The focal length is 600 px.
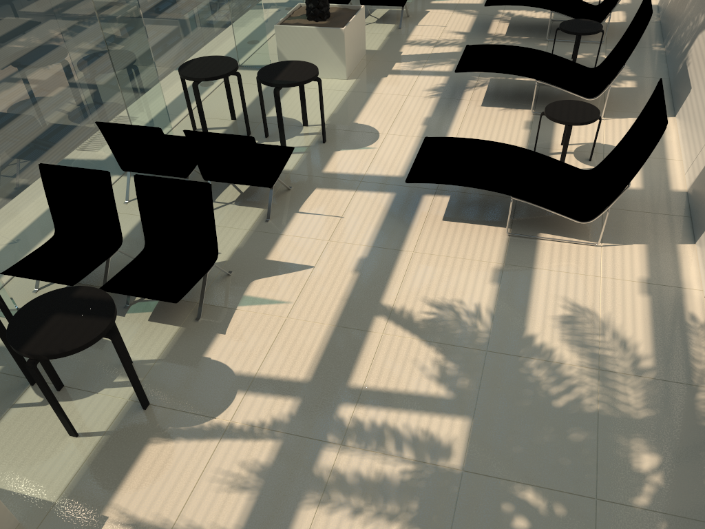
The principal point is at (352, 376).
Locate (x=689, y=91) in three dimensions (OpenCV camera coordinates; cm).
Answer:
(390, -329, 695)

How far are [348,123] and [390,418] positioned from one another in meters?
4.70

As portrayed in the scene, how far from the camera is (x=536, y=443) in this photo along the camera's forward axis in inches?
157

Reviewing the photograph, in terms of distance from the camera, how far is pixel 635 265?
525 cm

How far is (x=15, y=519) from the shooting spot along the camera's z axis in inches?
146

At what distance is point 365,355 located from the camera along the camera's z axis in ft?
15.2

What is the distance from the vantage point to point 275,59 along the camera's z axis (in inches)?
355

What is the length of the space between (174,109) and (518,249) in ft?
15.6

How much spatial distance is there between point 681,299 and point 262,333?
11.3ft

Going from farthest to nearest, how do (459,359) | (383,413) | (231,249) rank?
(231,249) > (459,359) > (383,413)

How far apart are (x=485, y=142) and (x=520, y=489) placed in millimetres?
3748

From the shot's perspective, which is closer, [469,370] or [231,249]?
[469,370]

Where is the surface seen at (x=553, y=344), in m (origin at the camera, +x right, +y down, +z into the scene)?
(1.55, -0.25, 4.63)

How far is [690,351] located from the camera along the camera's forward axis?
178 inches

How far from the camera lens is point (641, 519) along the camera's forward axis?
359 cm

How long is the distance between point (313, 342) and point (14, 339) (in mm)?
2068

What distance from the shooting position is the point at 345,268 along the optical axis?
17.7 ft

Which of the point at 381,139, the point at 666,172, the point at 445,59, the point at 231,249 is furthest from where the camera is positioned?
the point at 445,59

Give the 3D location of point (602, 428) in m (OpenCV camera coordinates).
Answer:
(1.69, 0.35, 4.06)

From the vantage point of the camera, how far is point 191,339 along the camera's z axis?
4.84 m

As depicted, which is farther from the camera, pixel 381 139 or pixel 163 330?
pixel 381 139

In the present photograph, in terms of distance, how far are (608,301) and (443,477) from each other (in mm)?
2268

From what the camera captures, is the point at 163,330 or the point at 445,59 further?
the point at 445,59
